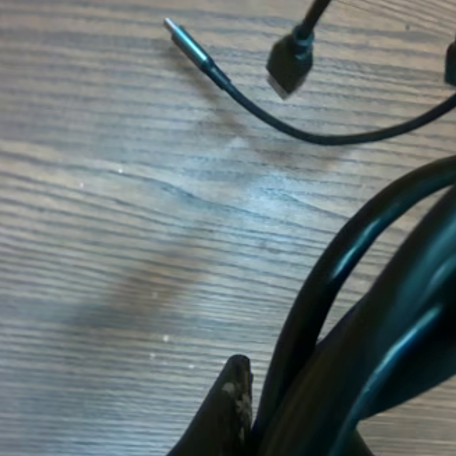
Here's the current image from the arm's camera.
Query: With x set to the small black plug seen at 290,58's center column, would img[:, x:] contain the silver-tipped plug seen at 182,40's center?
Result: No.
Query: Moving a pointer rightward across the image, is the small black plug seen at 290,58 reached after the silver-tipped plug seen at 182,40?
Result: Yes.
